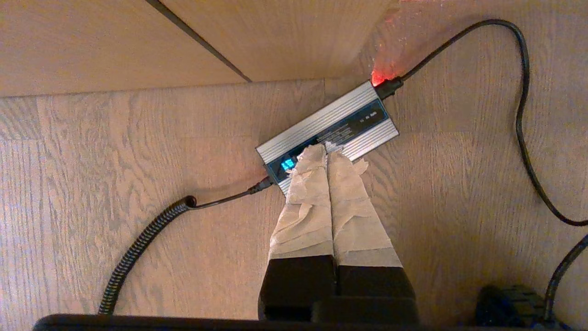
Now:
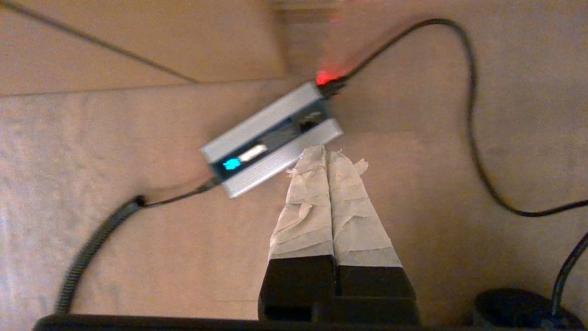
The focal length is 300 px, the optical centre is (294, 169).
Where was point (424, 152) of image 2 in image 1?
[475, 152]
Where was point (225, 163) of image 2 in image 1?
[283, 163]
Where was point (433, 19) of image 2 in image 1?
[488, 20]
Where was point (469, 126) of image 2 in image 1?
[520, 126]
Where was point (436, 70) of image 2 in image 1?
[489, 71]
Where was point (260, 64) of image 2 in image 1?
[334, 63]
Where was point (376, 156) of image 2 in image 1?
[427, 156]
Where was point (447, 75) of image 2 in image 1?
[500, 76]
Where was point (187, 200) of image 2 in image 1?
[236, 201]
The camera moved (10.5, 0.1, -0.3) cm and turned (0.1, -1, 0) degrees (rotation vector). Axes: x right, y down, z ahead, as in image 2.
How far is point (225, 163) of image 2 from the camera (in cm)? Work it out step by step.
Match in image 1: (283, 163)
Lens distortion: small
Corrected for the turn = (283, 163) rotated by (-0.1, 1, 0) degrees = (288, 164)
Disparity in x = 288 - 225 = 63 px
Pixels from centre = 288 - 294 = -6 px
Depth = (focal length * move right - pixels from centre * move ahead) / disparity = (300 * 10.5 - (-6) * (-0.3)) / 63 = (3150 - 1.8) / 63 = 3148.2 / 63 = 50.0 cm
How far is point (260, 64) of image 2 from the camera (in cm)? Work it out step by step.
Match in image 1: (334, 63)
Lens distortion: small
Corrected for the turn = (334, 63) rotated by (-0.1, 1, 0) degrees = (339, 63)
Disparity in x = 339 - 260 = 79 px
Pixels from centre = 339 - 294 = 45 px
Depth = (focal length * move right - pixels from centre * move ahead) / disparity = (300 * 10.5 - 45 * (-0.3)) / 79 = (3150 - (-13.5)) / 79 = 3163.5 / 79 = 40.0 cm
